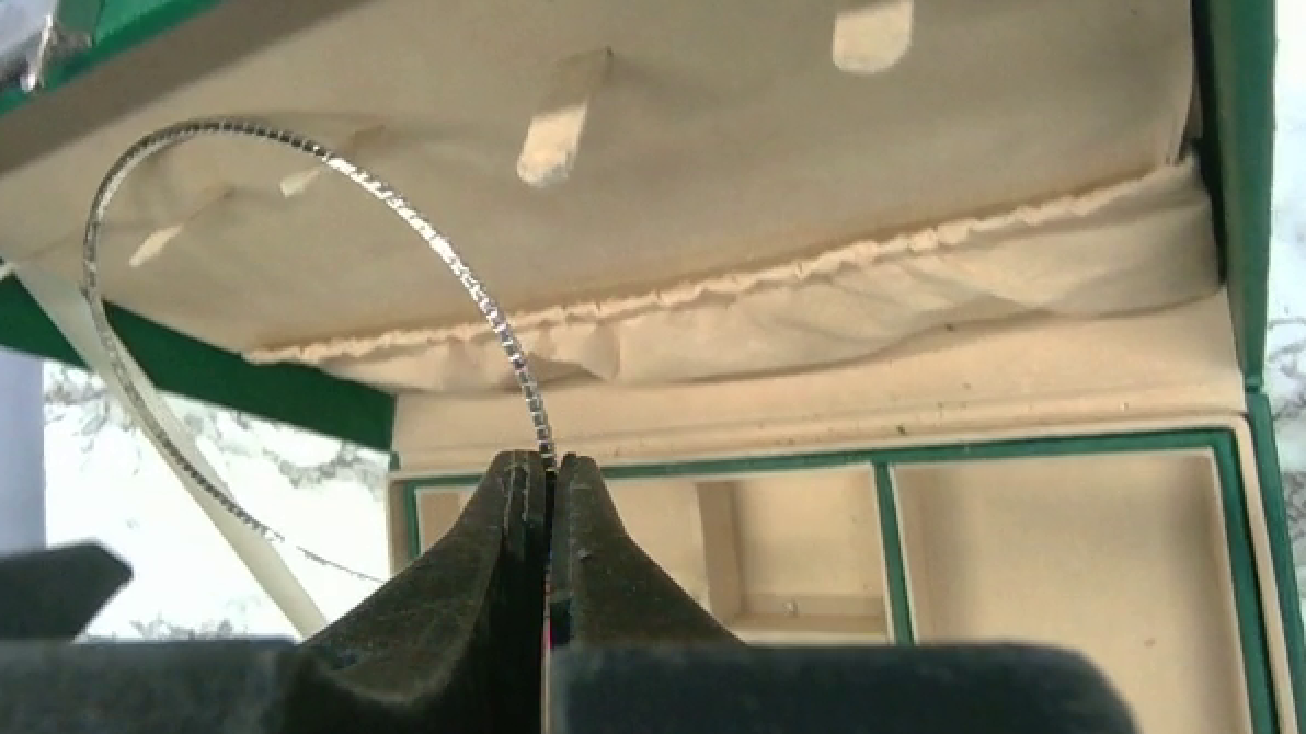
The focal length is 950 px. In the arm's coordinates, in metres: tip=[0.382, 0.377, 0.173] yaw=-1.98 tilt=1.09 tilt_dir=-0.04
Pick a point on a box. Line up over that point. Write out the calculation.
Box: at (805, 88)
Where the gripper would land: (792, 465)
Gap right in the picture ≈ 0.042 m
Gap up in the picture ≈ 0.053 m
Picture right, in the arm's axes = (cos(yaw), sin(yaw)) = (cos(-1.98), sin(-1.98)) = (-0.398, -0.917)
Picture up, in the arm's axes = (-sin(yaw), cos(yaw)) = (0.917, -0.398)
Move = gap right * picture right + gap up * picture up = 0.042 * (-0.398, -0.917) + 0.053 * (0.917, -0.398) = (0.032, -0.060) m
New position = tip + move = (0.382, 0.377) + (0.032, -0.060) = (0.414, 0.317) m
Length of the move = sqrt(0.032^2 + (-0.060)^2) = 0.068 m
Lined up before the move (within 0.02 m)? 0.068 >= 0.02, so no
